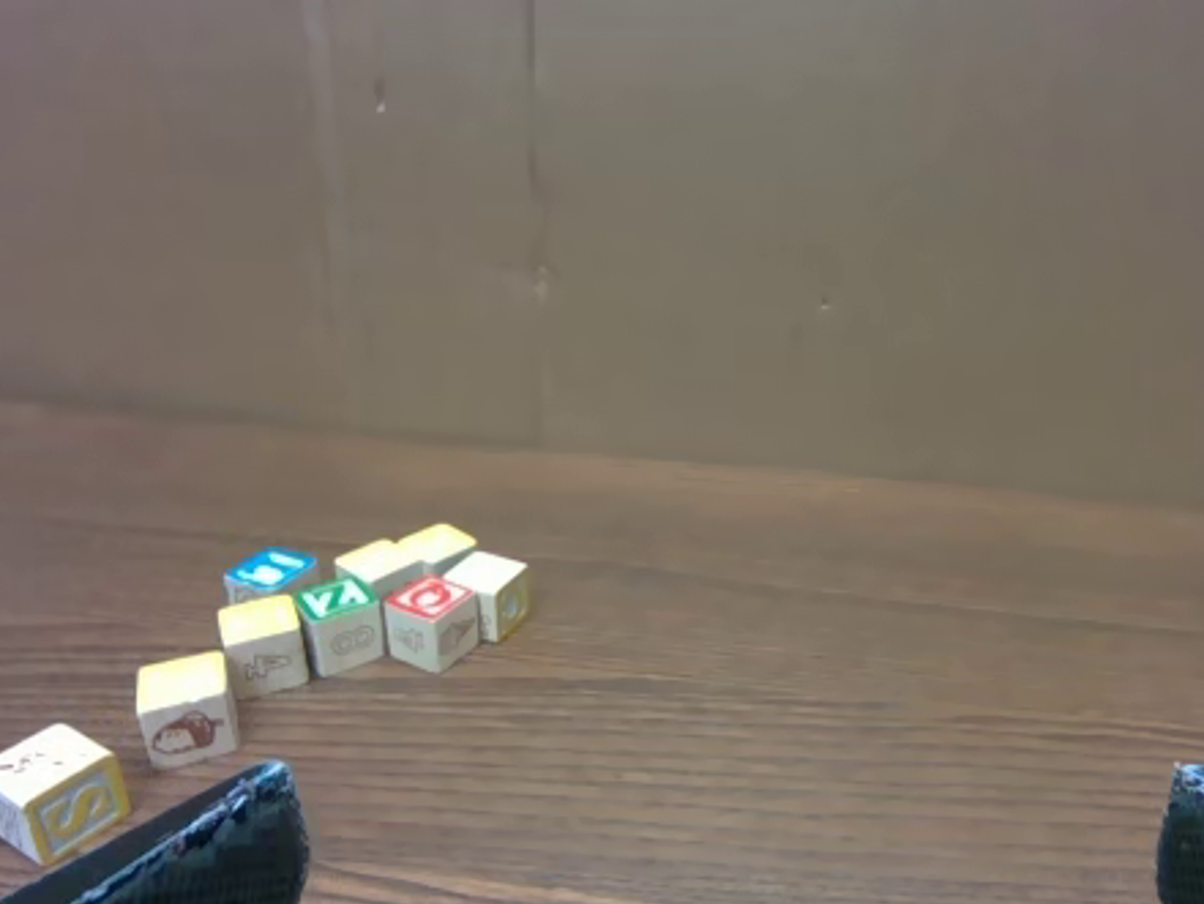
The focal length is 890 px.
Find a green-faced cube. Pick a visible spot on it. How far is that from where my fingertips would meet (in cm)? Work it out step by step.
Where the fingertips would meet: at (724, 813), depth ≈ 9.5 cm
Green-faced cube: at (337, 604), depth ≈ 39.6 cm
Forward = object depth − fingertip depth = 39.6 − 9.5 = 30.1 cm
Right of the fingertips ≈ -17.4 cm
Down from the fingertips ≈ 1.8 cm
Total distance = √(forward² + right² + down²) = √(30.1² + (-17.4)² + 1.8²) = 34.8 cm
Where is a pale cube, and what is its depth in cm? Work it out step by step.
Pixel: (258, 624)
Edges: (255, 602), (272, 688)
Apparent size = √((272 − 255)² + (688 − 602)²) = 88 px
Physical size ≈ 3.8 cm
Distance from the camera = focal length × physical size / apparent size = 890 × 3.8 / 88 = 38.4 cm
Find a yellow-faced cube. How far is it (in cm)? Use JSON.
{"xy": [53, 790], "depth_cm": 29.3}
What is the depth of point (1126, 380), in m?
0.58
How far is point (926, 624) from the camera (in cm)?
46.5
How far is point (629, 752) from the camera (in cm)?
36.5
